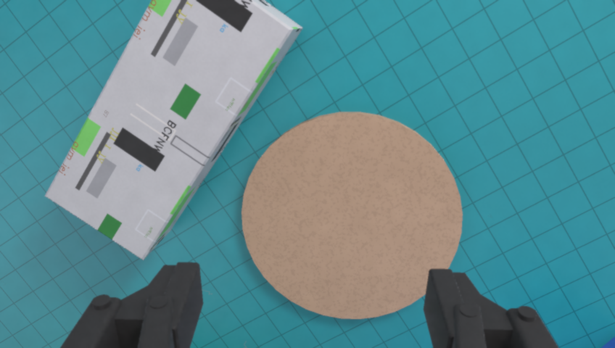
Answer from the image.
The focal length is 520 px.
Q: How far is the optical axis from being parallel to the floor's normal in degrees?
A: 17
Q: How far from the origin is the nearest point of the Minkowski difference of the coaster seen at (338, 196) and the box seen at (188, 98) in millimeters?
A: 14
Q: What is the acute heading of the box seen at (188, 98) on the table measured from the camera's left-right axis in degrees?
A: 56
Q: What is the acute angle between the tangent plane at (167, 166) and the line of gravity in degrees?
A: 90
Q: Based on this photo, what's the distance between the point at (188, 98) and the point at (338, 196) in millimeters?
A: 71
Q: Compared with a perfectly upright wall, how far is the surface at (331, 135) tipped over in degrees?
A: 90
